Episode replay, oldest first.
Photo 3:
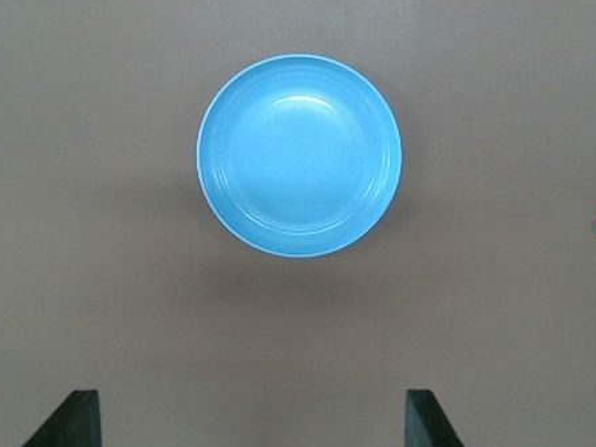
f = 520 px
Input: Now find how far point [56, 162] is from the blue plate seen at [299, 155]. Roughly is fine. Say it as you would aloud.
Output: Twenty-five centimetres.
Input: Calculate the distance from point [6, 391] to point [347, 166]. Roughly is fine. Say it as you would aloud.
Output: Forty-six centimetres.
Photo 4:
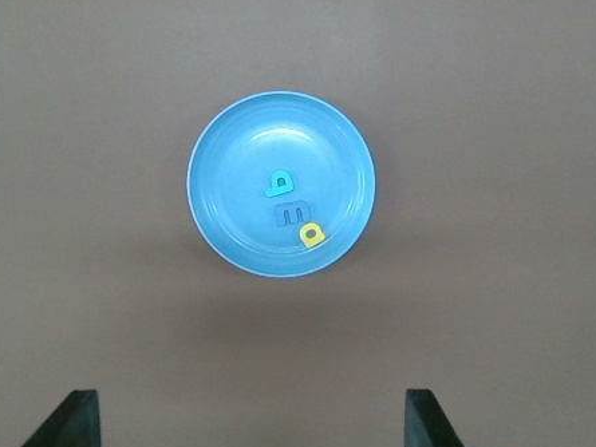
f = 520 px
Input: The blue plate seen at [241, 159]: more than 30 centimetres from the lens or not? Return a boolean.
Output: True
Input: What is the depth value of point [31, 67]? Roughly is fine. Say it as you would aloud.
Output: Fifty-four centimetres.
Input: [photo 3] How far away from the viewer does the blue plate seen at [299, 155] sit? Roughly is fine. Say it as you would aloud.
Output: Fifty-one centimetres.
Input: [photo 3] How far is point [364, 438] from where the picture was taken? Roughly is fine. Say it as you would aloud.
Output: Sixty centimetres.
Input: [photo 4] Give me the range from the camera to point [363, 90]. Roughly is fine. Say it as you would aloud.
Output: Fifty-five centimetres.
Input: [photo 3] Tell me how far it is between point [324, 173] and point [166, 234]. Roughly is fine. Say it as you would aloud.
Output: Eighteen centimetres.
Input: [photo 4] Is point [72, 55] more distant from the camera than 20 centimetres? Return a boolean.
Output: True
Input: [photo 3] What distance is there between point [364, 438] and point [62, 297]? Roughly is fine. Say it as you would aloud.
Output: Thirty-seven centimetres.
